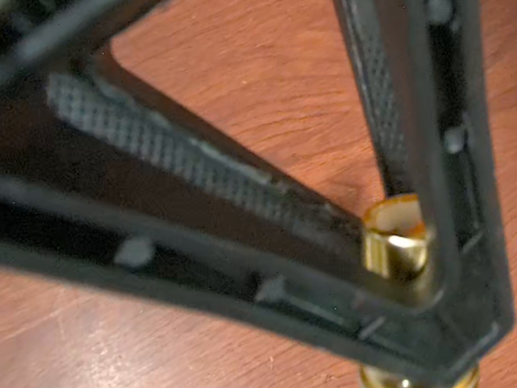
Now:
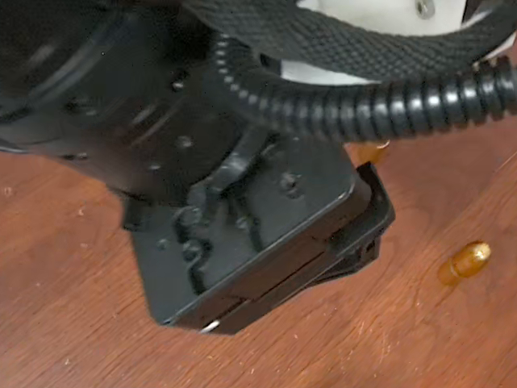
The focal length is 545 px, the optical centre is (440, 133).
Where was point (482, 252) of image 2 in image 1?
out of view
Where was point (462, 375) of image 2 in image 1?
out of view
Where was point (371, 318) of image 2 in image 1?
out of view
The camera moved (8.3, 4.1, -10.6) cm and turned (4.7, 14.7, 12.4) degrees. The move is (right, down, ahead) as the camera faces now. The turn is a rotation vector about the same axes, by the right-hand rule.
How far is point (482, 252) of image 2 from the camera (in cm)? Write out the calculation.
Match in image 1: out of view, so can't triangulate
Estimated depth ≈ 35.2 cm
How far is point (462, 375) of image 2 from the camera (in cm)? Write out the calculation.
Match in image 1: out of view, so can't triangulate
Estimated depth ≈ 38.9 cm
